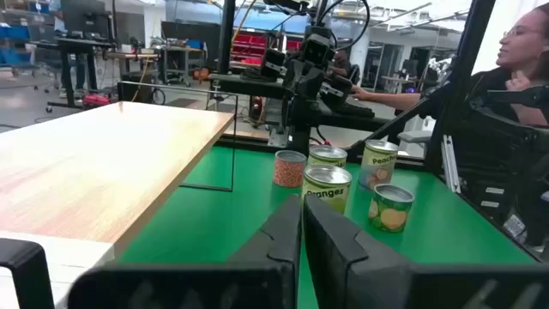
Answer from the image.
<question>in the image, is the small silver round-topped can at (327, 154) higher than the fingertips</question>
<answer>Yes</answer>
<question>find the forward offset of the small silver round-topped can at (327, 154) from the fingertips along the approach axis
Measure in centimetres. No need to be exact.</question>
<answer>36 centimetres</answer>
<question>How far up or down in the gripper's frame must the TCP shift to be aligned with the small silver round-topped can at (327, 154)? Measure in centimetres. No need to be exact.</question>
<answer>Down 10 centimetres</answer>
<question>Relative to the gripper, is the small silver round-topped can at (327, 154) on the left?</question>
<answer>No</answer>
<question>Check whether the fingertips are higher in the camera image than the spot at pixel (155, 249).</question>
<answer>Yes</answer>
